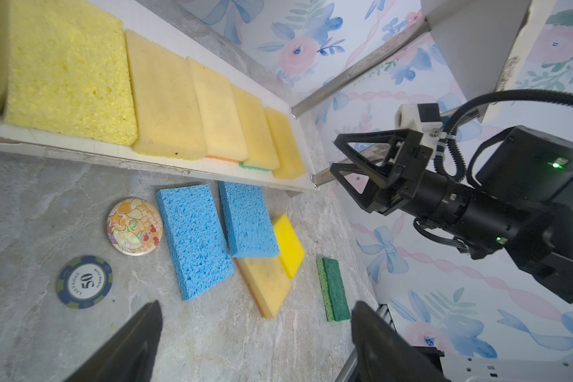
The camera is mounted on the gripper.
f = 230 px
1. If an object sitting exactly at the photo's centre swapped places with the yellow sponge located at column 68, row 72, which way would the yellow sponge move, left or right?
right
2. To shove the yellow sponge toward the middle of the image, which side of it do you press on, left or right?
left
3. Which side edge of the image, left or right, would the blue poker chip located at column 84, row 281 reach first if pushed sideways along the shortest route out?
left
